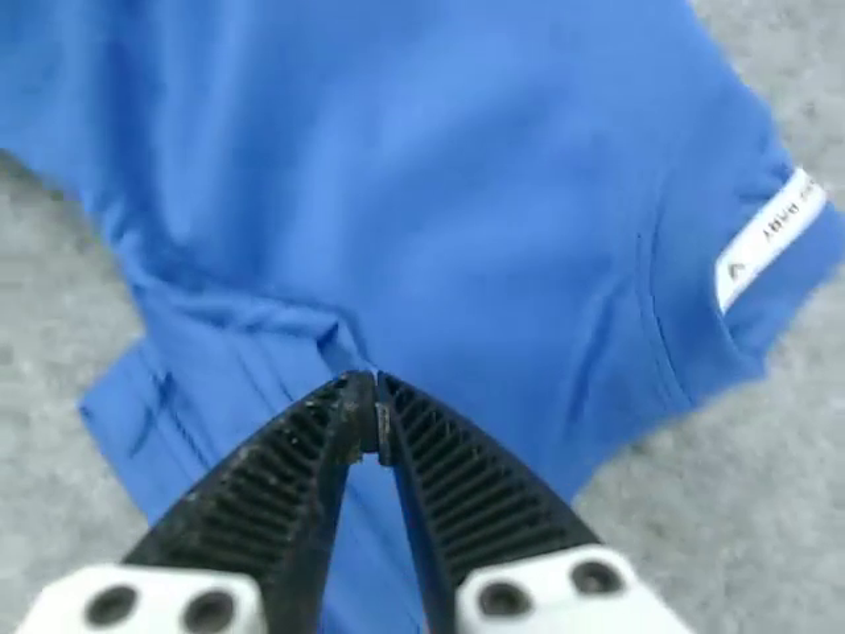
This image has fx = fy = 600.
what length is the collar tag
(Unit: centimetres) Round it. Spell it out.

Five centimetres

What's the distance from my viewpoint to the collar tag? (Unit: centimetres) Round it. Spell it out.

Eighteen centimetres

